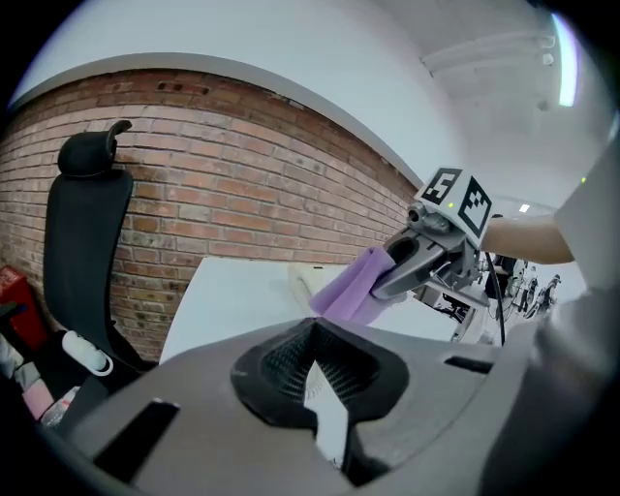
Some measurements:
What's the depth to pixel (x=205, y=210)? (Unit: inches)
Looks like 18 inches.
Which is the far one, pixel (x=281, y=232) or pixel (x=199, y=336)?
Pixel (x=281, y=232), by depth.
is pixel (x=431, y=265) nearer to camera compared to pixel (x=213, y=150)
Yes.
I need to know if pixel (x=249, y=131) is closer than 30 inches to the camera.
Yes.
